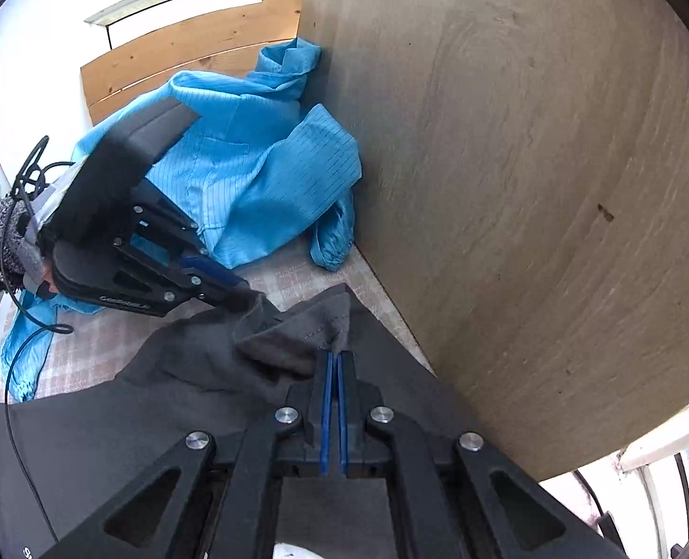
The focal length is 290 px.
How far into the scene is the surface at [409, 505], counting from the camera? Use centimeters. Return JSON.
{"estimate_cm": 4.7}
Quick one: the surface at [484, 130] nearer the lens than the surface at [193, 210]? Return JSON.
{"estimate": true}
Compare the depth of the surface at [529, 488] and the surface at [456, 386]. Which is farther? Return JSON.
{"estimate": "surface at [456, 386]"}
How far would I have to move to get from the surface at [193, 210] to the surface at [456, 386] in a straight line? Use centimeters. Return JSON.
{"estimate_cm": 23.8}
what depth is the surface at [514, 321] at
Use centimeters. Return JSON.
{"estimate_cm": 13.0}
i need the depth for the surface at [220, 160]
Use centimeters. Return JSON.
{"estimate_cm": 21.9}
